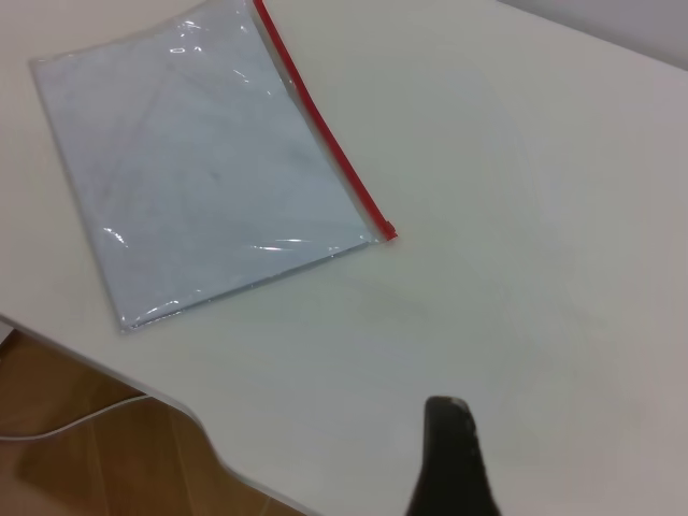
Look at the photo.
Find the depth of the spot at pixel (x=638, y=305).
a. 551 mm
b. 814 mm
a.
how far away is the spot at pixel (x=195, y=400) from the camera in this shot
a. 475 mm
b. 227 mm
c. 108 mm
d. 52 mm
a.
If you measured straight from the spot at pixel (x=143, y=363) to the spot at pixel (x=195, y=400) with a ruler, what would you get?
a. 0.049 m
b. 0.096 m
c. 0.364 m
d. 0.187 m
a.
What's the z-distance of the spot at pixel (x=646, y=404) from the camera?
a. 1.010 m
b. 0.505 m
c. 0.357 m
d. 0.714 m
b.
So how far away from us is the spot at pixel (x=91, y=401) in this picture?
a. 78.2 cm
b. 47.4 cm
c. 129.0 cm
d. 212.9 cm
c.
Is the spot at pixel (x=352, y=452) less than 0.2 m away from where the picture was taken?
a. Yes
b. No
b.
